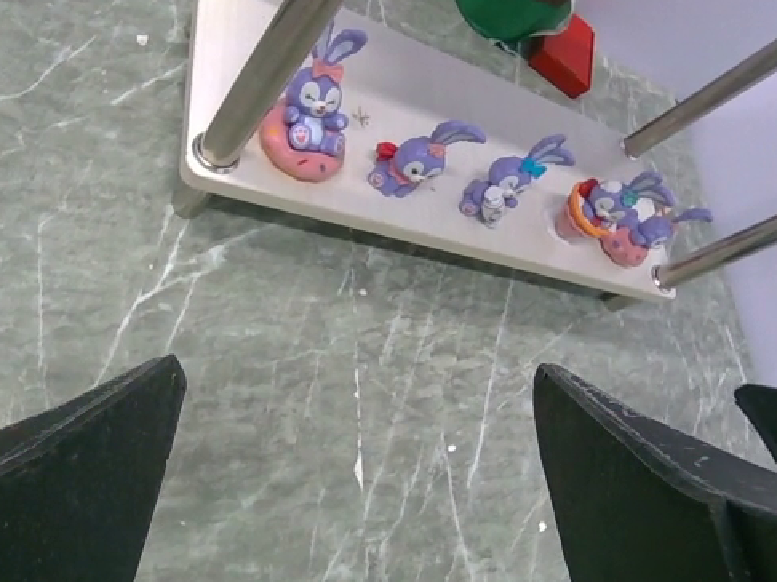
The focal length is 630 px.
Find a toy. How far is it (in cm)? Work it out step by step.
Pixel: (512, 175)
Edges: (466, 215), (564, 138)
Size in the image = √((564 − 466)² + (215 − 138)²) = 125 px
Real size ≈ 9.5 cm
Depth = focal length × real size ÷ size in the image = 630 × 9.5 ÷ 125 = 47.9 cm
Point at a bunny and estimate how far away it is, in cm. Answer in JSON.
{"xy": [405, 167], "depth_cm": 43.3}
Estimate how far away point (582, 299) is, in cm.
65.7
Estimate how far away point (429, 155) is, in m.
0.427
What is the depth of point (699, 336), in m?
0.759
